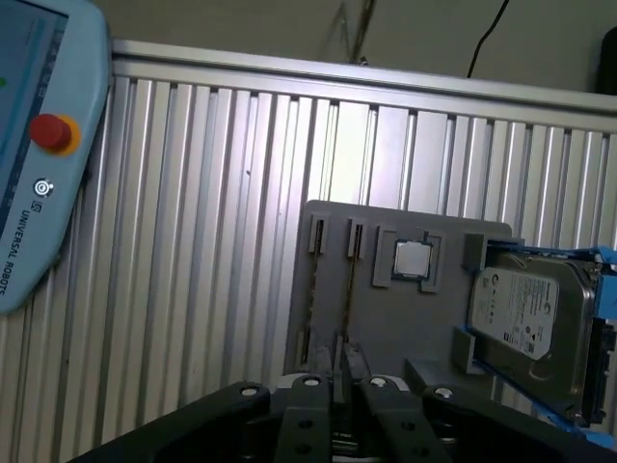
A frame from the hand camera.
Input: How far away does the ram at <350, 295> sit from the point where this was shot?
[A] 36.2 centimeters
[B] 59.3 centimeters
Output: A
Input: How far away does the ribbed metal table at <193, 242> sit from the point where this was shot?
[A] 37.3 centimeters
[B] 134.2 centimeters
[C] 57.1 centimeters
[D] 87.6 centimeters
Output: A
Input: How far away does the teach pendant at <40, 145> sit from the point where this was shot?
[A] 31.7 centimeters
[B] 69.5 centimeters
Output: A
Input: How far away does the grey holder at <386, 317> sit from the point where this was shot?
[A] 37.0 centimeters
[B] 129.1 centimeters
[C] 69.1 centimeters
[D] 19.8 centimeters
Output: A
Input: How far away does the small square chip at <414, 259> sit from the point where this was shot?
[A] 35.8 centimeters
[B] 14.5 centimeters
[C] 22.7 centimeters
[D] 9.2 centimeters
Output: A
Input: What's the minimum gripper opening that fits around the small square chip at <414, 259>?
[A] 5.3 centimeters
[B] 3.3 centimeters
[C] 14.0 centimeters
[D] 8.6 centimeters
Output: B
